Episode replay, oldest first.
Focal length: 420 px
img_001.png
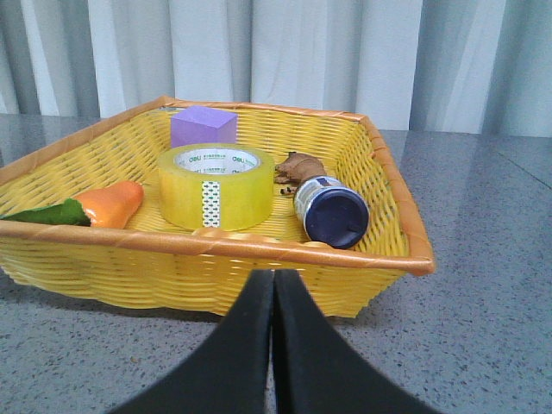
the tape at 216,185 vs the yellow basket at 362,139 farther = yellow basket
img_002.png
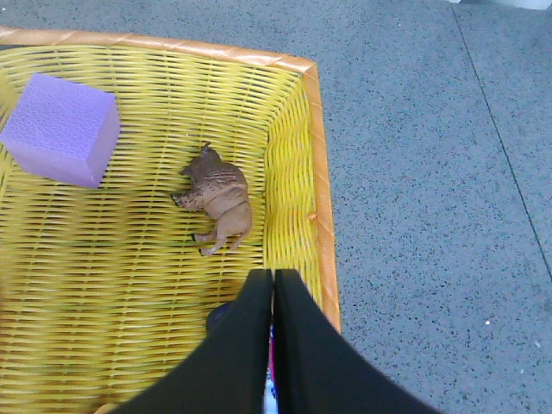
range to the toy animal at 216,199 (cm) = 34.7
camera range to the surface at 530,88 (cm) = 50.7
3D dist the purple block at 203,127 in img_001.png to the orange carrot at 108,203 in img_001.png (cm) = 17.4
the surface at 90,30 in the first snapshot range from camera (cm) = 69.8
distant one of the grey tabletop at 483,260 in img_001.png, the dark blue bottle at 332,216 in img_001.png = grey tabletop
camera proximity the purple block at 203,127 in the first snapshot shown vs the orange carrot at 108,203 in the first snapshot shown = orange carrot
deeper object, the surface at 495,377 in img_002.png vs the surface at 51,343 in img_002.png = surface at 495,377 in img_002.png
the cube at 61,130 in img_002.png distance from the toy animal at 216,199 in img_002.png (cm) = 12.4
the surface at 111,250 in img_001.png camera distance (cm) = 23.3
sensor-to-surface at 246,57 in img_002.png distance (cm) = 37.5
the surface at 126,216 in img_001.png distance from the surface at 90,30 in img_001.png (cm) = 47.8
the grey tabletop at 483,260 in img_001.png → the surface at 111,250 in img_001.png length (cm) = 29.8
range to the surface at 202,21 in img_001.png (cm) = 68.0
